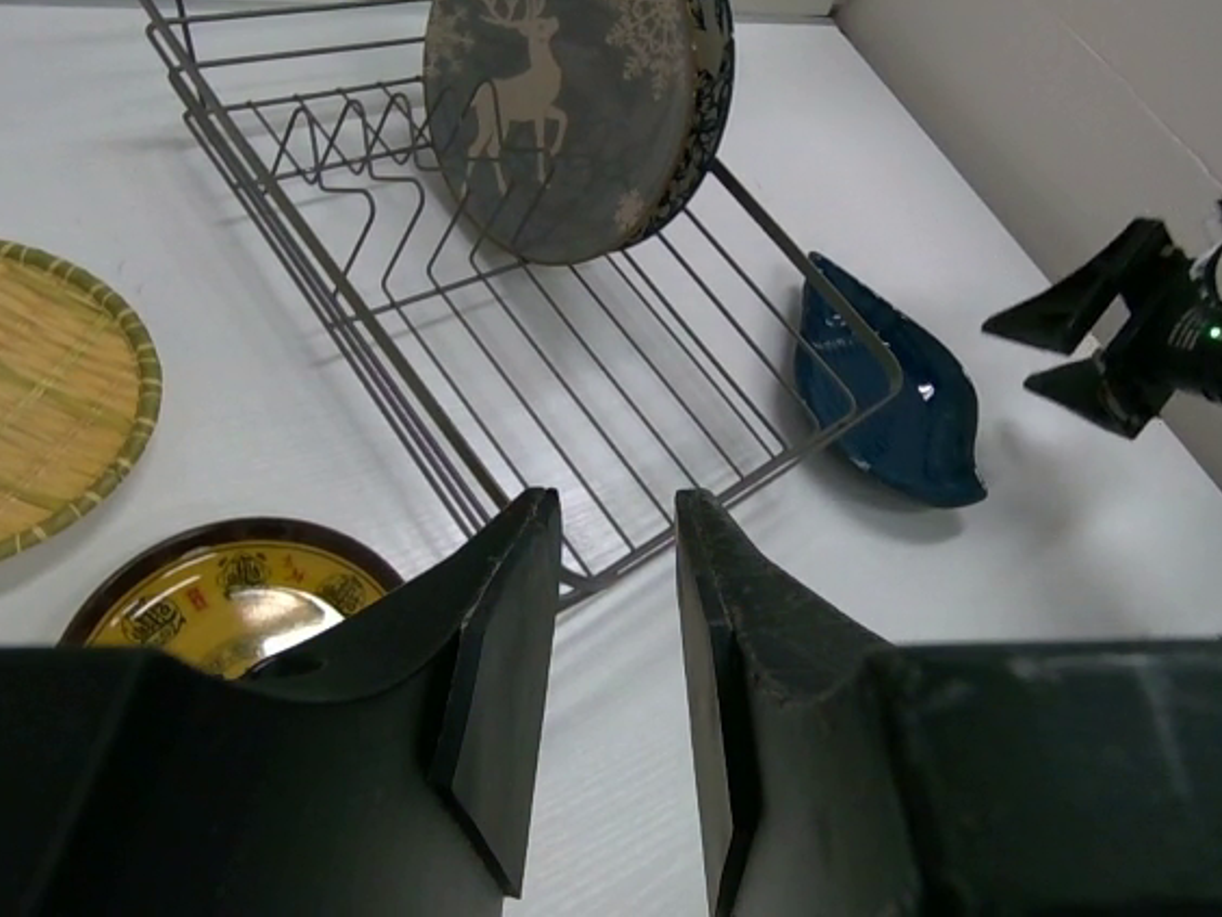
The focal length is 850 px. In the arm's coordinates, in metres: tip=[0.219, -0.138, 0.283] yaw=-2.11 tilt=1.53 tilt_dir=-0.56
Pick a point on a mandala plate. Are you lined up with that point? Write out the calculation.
Mandala plate: at (230, 592)
Spot straight below the gripper: (395, 810)
Error right in the picture ≈ -0.088 m
Error up in the picture ≈ 0.083 m
Picture right, in the arm's axes = (cos(yaw), sin(yaw)) = (cos(-2.11), sin(-2.11)) = (-0.513, -0.858)
Picture up, in the arm's axes = (-sin(yaw), cos(yaw)) = (0.858, -0.513)
Move = error right × picture right + error up × picture up = -0.088 × (-0.513, -0.858) + 0.083 × (0.858, -0.513) = (0.116, 0.033) m
Target = tip + move = (0.219, -0.138) + (0.116, 0.033) = (0.335, -0.105) m
Distance to move = √(0.116² + 0.033²) = 0.121 m
Lined up (within 0.02 m)? 0.121 ≥ 0.02, so no
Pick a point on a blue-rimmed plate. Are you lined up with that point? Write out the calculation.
Blue-rimmed plate: at (707, 7)
Spot straight below the gripper: (395, 810)
Error right in the picture ≈ 0.067 m
Error up in the picture ≈ 0.329 m
Picture right, in the arm's axes = (cos(yaw), sin(yaw)) = (cos(-2.11), sin(-2.11)) = (-0.513, -0.858)
Picture up, in the arm's axes = (-sin(yaw), cos(yaw)) = (0.858, -0.513)
Move = error right × picture right + error up × picture up = 0.067 × (-0.513, -0.858) + 0.329 × (0.858, -0.513) = (0.248, -0.226) m
Target = tip + move = (0.219, -0.138) + (0.248, -0.226) = (0.467, -0.364) m
Distance to move = √(0.248² + (-0.226)²) = 0.336 m
Lined up (within 0.02 m)? 0.336 ≥ 0.02, so no
